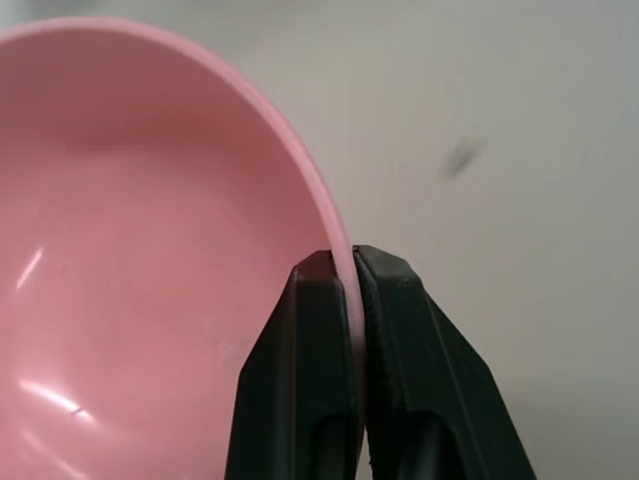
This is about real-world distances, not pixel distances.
Input: If I drew a straight line from point (338, 344) to point (35, 234), how long would it be? No need to be exact. Don't use digits.
Output: twelve centimetres
Input: For this image, determine the depth of point (338, 344). No need to be exact. Don't use digits.
Output: seven centimetres
Input: Say the depth of point (169, 362). No need to be exact. Don't use digits.
Output: thirteen centimetres
Input: ok so point (312, 290) and point (209, 353), which one is further away from the camera in this shot
Output: point (209, 353)
